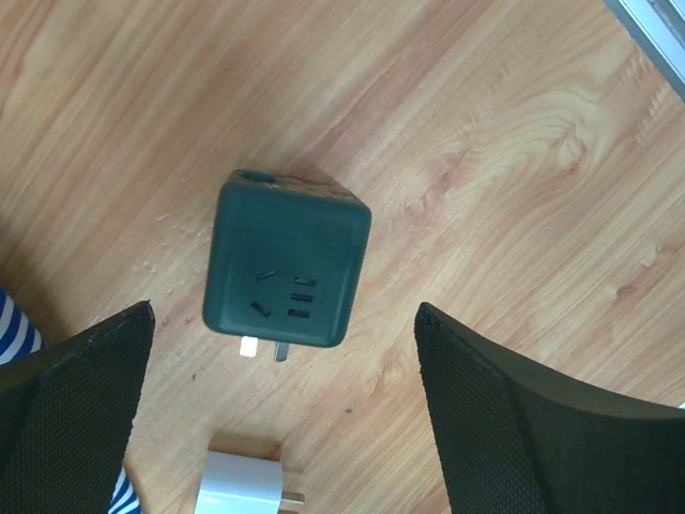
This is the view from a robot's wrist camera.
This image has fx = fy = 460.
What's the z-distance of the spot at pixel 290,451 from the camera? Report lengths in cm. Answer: 25.6 cm from the camera.
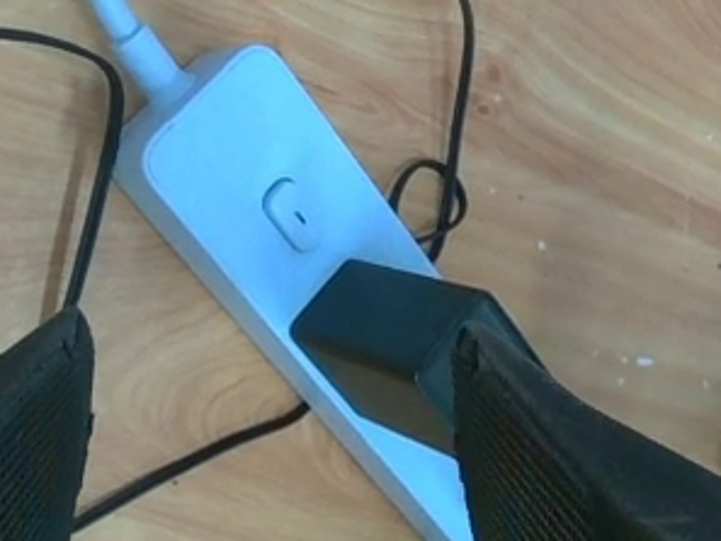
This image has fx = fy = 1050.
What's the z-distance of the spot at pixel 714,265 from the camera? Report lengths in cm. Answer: 39.7 cm from the camera.
